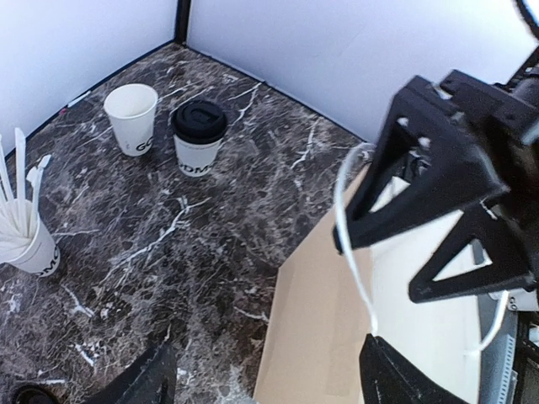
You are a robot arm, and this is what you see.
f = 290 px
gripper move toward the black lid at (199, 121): 98 millimeters to the left; 31 millimeters up; 360 millimeters forward
